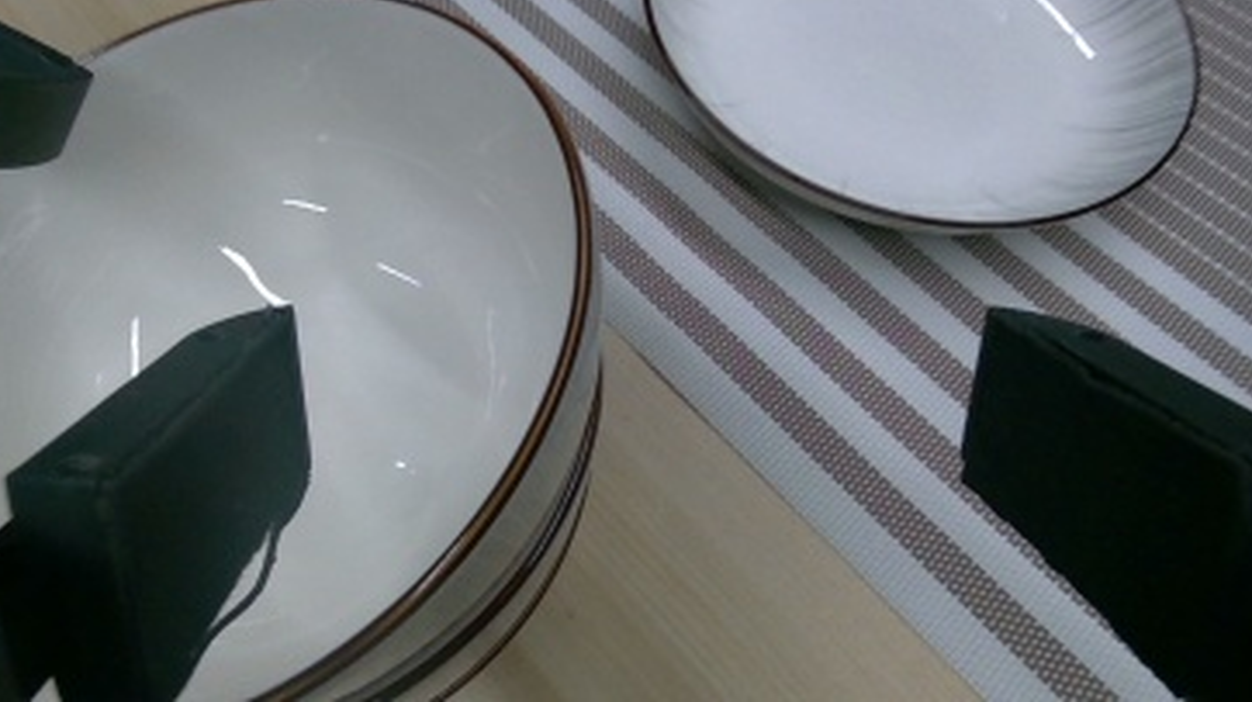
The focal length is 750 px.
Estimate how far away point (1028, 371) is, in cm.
8.1
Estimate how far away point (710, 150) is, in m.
0.26
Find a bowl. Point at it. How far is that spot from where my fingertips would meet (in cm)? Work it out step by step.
Where the fingertips would meet: pixel (628, 330), depth ≈ 11.2 cm
Bowl: pixel (925, 36), depth ≈ 27.9 cm
Forward = object depth - fingertip depth = 27.9 - 11.2 = 16.7 cm
Right of the fingertips ≈ 12.4 cm
Down from the fingertips ≈ -10.0 cm
Total distance = √(forward² + right² + down²) = √(16.7² + 12.4² + (-10.0)²) = 23.1 cm
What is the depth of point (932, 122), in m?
0.26
